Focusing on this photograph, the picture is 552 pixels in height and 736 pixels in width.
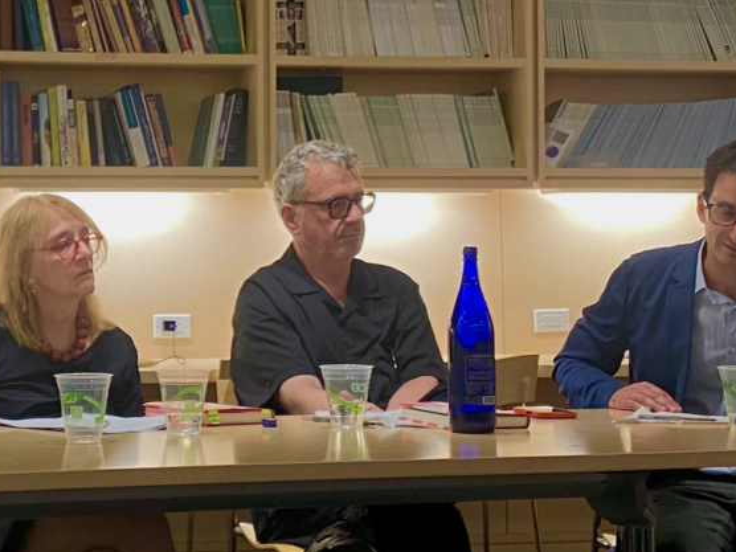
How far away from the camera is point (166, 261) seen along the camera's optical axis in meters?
4.97

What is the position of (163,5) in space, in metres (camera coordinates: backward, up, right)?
(-4.78, 0.86, -0.65)

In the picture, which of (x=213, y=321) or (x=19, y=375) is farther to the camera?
(x=213, y=321)

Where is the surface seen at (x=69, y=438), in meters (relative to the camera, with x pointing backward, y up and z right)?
(-2.43, -0.27, -0.48)

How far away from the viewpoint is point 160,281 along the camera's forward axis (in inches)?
195

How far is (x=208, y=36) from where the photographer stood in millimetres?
4825

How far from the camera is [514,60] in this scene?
5.04 m

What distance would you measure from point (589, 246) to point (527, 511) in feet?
3.17

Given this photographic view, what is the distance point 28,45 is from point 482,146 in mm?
1533

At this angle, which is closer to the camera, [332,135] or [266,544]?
[266,544]

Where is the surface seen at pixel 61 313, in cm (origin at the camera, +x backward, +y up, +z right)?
(-293, -7, -60)

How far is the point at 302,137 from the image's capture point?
4874 millimetres

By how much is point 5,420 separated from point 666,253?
56.5 inches

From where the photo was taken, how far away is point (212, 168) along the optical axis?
4.73m

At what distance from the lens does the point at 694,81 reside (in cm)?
553

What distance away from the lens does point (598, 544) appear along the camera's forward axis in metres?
3.16

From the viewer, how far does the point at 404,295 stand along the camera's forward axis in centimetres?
333

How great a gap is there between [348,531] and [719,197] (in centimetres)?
103

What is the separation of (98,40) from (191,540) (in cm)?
158

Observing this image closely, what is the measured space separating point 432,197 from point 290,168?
1998mm
